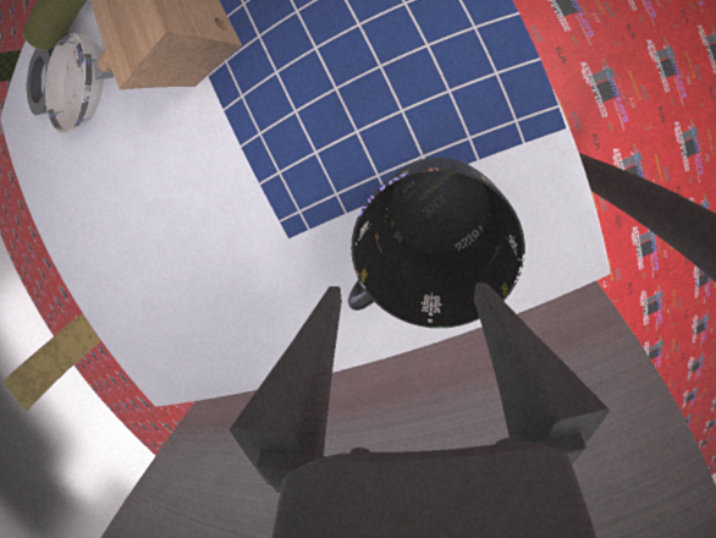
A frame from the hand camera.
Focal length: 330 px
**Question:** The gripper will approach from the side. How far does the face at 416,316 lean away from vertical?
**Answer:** 1 deg.

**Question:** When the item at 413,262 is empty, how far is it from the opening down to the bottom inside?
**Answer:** 3.7 inches.

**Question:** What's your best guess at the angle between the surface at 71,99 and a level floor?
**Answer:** 0 deg.

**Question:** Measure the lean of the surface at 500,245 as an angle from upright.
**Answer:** 4 deg.

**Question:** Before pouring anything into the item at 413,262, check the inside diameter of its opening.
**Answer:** 3.8 inches.

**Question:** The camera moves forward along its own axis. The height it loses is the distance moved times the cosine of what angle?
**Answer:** 31 deg.

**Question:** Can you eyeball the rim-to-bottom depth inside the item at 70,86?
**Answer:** 1.2 inches.

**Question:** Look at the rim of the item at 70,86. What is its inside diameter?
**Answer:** 5.2 inches.

